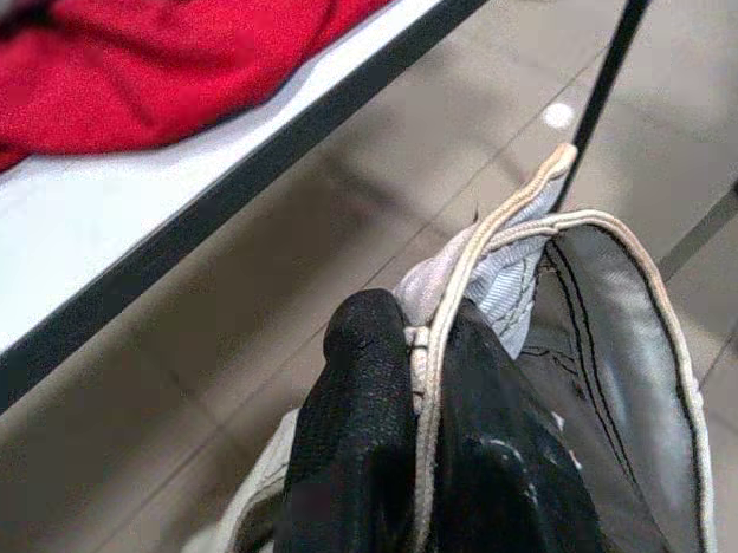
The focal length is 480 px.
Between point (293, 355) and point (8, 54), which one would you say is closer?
point (8, 54)

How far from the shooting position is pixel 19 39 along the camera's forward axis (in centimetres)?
15.1

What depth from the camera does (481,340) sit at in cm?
7.0

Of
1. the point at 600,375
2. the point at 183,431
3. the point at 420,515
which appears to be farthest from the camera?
the point at 183,431

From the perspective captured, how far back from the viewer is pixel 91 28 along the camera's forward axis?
0.147 meters

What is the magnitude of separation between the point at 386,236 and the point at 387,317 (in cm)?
91.0

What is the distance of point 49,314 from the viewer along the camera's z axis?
0.119m

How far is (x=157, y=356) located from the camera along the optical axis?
0.893m

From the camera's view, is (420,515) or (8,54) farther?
(8,54)

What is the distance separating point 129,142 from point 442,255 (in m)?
0.104

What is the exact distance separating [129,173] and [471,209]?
91.6 cm

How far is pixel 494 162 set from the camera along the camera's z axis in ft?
3.487

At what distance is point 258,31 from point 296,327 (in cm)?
77.7

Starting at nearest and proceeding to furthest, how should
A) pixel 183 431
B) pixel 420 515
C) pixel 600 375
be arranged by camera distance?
pixel 420 515 → pixel 600 375 → pixel 183 431

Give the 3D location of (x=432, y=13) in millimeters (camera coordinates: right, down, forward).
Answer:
(23, -95, 170)

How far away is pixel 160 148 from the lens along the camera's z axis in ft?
0.460

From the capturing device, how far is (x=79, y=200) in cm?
13.4

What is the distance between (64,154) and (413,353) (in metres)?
0.128

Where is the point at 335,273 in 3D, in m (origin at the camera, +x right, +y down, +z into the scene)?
(-0.068, -0.005, 0.946)

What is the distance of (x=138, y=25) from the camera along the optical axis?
145mm

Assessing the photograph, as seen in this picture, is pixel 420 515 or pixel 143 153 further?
pixel 143 153

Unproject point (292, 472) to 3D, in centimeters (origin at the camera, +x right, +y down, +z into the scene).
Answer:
(-1.0, 2.5, 6.0)
